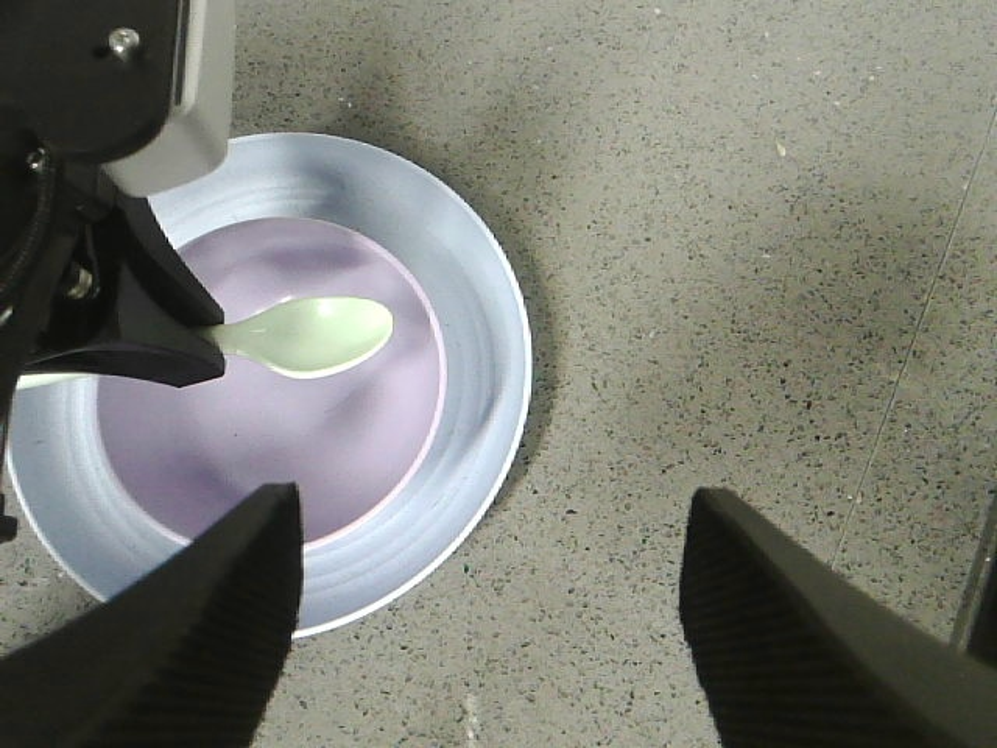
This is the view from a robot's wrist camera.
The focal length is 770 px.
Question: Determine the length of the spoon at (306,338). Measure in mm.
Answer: 62

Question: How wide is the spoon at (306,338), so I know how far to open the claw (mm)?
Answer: 28

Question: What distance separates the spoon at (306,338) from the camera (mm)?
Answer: 277

